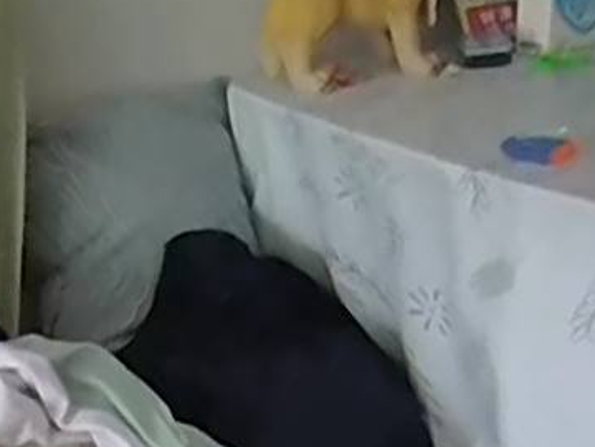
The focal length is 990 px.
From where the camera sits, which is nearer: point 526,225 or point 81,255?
point 526,225

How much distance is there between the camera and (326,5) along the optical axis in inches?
42.91

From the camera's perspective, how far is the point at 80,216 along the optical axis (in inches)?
41.72

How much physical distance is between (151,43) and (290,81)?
0.547 feet

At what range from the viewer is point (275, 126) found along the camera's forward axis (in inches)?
41.98

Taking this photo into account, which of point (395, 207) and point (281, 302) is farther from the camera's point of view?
point (281, 302)

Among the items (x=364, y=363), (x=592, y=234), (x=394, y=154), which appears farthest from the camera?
(x=364, y=363)

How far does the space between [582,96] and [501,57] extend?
179mm

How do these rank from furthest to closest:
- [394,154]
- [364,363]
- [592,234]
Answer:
1. [364,363]
2. [394,154]
3. [592,234]

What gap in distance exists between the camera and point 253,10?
114.5 cm

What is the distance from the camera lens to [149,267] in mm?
1042

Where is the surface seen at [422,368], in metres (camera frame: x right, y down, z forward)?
(0.127, 0.147, 1.001)

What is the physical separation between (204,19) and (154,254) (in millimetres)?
289

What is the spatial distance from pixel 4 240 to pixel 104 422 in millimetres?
269

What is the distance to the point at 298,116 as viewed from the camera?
101.8 centimetres

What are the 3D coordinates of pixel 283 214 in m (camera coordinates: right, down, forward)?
(-0.016, -0.010, 1.135)

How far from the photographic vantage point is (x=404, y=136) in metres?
1.022

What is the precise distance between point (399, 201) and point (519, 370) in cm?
19.7

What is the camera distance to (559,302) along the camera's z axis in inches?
29.91

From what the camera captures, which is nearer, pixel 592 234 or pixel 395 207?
pixel 592 234

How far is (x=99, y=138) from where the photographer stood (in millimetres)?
1077

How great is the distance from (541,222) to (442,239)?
140mm

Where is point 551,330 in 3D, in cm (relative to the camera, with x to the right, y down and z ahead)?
(19.9, 8.4, 77.2)
